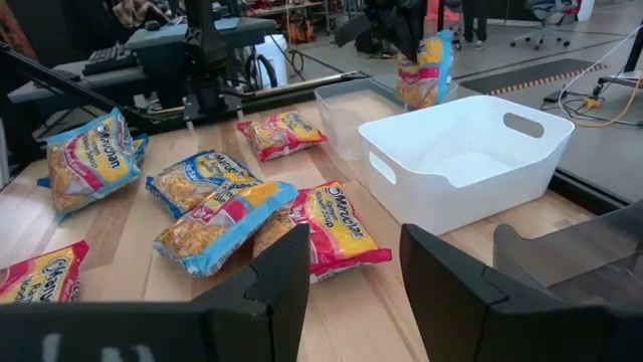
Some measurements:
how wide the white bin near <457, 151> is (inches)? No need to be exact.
Approximately 9 inches.
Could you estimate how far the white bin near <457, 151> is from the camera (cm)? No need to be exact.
Approximately 46 centimeters.
